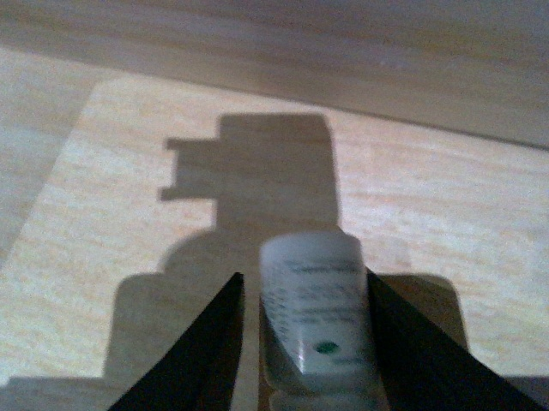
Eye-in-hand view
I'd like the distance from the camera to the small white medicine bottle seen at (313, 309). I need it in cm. roughly 8.3 cm
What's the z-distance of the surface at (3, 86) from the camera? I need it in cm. roughly 15.2 cm
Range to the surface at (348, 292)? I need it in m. roughly 0.085 m
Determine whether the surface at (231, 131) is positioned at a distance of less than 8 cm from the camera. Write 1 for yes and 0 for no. 0
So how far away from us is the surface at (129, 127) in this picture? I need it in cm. roughly 14.5 cm
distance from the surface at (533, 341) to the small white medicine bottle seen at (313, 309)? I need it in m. roughly 0.081 m
